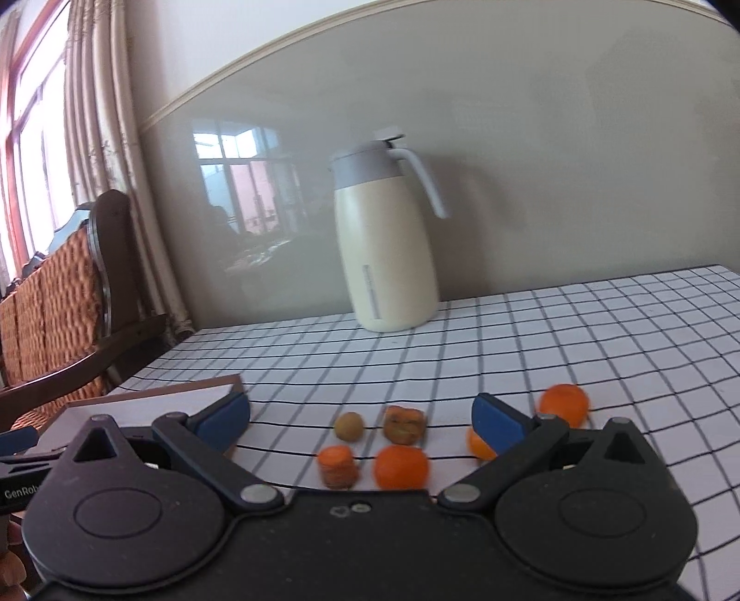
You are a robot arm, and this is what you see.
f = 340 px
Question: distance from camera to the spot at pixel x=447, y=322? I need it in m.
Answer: I'd estimate 0.492 m.

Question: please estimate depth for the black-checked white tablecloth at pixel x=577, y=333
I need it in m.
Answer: About 0.359 m.

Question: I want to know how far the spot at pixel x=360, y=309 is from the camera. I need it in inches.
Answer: The depth is 20.5 in.

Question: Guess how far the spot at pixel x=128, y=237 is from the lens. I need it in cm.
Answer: Roughly 68.9 cm.

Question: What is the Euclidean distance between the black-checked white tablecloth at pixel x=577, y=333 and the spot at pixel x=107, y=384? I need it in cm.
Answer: Somewhere around 90.3 cm.

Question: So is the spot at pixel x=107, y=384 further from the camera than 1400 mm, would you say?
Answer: No

